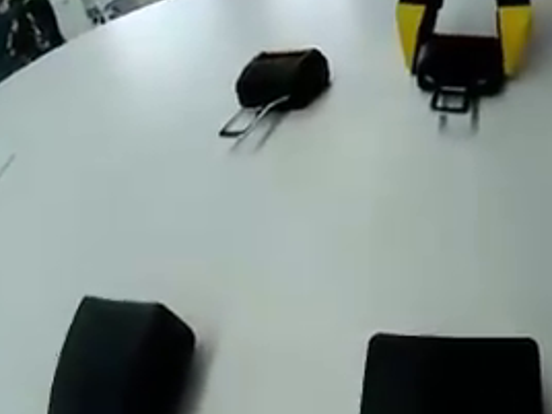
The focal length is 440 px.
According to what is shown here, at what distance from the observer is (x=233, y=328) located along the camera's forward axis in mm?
167

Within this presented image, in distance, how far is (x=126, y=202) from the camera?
0.846 ft

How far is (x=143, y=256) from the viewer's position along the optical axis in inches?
8.56

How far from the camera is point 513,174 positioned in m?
0.180

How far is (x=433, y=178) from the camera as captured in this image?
0.631 ft

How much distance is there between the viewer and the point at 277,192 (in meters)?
0.216

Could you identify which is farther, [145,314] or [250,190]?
[250,190]

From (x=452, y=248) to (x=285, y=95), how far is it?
149 millimetres

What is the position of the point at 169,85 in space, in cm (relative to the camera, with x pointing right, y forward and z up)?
(-9.9, 37.1, 10.7)

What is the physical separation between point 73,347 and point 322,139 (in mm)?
161

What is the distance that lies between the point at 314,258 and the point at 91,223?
156 millimetres

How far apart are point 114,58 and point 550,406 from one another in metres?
0.575

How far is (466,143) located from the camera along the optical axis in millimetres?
204

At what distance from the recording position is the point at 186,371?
0.527 ft

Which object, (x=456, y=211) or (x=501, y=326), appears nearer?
(x=501, y=326)

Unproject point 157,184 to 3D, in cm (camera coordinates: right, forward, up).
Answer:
(-7.3, 25.9, 1.6)

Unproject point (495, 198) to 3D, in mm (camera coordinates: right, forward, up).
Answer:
(94, 172, 6)

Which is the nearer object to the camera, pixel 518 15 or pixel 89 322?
pixel 89 322

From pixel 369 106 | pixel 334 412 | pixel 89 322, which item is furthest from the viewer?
pixel 369 106

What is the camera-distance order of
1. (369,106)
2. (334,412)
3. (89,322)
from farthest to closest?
1. (369,106)
2. (89,322)
3. (334,412)

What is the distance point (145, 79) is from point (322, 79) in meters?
0.212

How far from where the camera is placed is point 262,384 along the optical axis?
14.6cm

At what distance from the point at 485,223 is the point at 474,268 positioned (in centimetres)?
2.5
